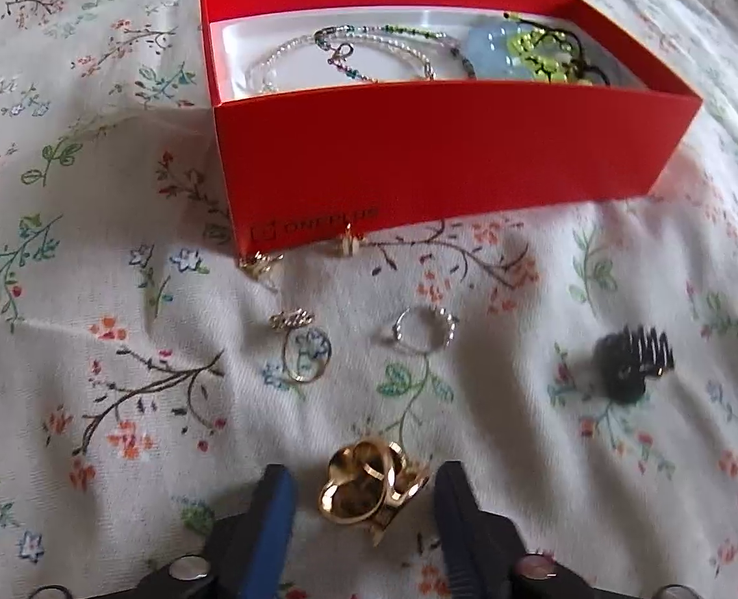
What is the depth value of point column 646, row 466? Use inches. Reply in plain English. About 4.9 inches.
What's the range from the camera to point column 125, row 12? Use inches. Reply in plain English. 9.0 inches.
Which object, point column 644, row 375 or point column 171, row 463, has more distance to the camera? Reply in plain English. Point column 644, row 375 sits farther back.
